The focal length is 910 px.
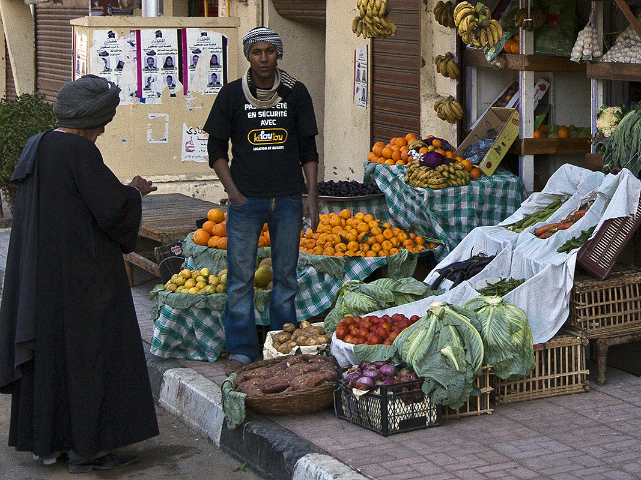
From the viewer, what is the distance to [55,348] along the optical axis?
14.8 feet

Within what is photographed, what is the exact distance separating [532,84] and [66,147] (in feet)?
12.7

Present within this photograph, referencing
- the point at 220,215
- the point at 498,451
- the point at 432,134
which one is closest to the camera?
the point at 498,451

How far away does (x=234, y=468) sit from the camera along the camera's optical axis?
4811 millimetres

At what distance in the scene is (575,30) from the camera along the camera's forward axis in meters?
6.90

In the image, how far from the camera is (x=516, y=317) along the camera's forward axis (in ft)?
16.3

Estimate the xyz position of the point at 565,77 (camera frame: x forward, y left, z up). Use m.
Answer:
(7.18, -1.92, 1.28)

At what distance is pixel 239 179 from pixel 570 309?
2.13 metres

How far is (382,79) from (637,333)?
4.41 meters

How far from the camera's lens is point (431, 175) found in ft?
22.6

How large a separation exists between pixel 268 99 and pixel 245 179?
509mm

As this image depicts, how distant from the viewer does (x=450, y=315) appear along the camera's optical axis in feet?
16.1

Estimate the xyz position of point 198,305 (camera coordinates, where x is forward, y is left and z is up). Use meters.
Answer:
(6.05, 0.81, -0.43)

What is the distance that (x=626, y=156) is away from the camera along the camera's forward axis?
557cm

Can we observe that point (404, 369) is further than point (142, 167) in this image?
No

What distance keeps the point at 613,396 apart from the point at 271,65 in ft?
9.07

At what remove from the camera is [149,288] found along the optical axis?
27.8 ft

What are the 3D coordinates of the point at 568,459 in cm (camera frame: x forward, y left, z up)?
(430, -116, -103)

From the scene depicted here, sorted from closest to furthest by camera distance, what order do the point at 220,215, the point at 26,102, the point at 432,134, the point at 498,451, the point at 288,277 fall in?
the point at 498,451, the point at 288,277, the point at 220,215, the point at 432,134, the point at 26,102

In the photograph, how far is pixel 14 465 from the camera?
479 cm

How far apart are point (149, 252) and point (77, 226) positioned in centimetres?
391

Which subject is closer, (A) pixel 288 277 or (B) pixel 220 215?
(A) pixel 288 277

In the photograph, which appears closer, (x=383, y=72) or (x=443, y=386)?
(x=443, y=386)
